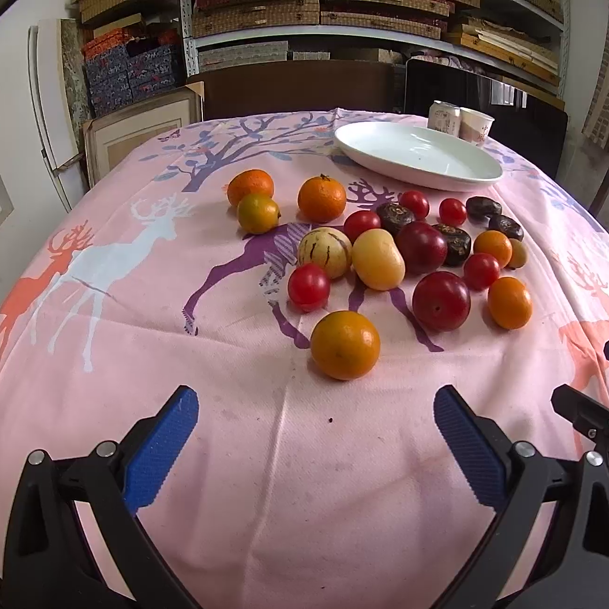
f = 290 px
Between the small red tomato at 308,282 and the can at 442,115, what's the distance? 18.5in
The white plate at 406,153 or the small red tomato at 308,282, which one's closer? The small red tomato is nearer the lens.
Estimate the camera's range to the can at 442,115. Maybe 15.8in.
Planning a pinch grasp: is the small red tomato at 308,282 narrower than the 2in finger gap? yes
